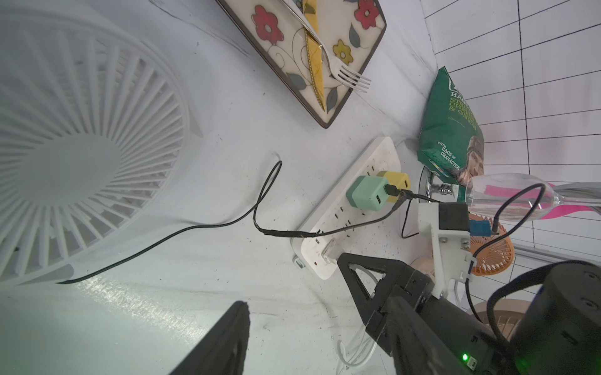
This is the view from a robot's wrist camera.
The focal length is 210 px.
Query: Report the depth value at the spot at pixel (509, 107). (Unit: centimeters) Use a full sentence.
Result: The range from the camera to the spot at pixel (509, 107) is 46.1 centimeters.
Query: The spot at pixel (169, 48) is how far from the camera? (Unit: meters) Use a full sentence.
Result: The camera sees the spot at pixel (169, 48) at a depth of 0.183 meters.
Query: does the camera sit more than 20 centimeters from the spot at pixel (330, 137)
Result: Yes
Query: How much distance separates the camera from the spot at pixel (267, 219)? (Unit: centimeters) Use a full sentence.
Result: The depth of the spot at pixel (267, 219) is 26.0 centimeters.
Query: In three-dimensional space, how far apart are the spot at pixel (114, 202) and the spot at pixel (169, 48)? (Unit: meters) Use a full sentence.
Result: Measured in 3D, the distance from the spot at pixel (114, 202) to the spot at pixel (169, 48) is 0.131 meters.
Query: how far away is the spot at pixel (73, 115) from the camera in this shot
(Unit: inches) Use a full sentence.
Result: From the viewpoint of this photo, the spot at pixel (73, 115) is 6.1 inches away.
